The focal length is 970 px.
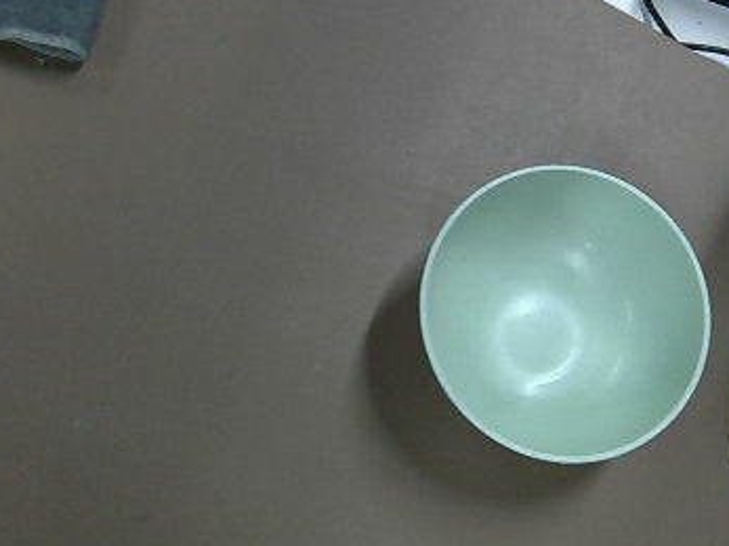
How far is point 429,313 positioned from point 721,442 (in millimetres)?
175

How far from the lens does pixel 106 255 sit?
1.508ft

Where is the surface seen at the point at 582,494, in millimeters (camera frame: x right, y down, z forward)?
(106, 108, 461)

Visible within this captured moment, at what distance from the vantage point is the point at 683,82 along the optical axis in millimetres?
518

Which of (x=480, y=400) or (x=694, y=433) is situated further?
(x=694, y=433)

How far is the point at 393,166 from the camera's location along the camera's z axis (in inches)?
19.16

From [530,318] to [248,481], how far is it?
0.15 m

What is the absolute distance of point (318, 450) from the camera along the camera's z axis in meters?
0.45

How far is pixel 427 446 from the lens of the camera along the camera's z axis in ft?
1.50

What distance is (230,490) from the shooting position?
442 millimetres

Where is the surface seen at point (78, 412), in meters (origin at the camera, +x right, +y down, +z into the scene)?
(-0.126, 0.062, 0.442)

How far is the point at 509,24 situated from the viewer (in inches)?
20.19

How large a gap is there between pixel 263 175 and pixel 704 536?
0.918ft

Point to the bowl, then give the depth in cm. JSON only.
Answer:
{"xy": [566, 313], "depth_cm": 46.6}

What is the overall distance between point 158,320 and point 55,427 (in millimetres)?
64

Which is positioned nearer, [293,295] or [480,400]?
[480,400]

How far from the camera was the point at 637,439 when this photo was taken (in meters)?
0.41
